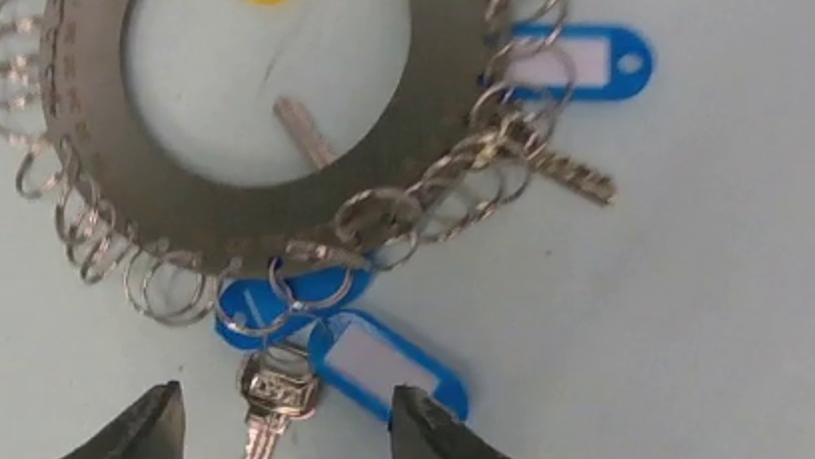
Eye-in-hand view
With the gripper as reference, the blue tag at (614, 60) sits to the right.
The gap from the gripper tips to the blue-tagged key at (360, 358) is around 7.1cm.
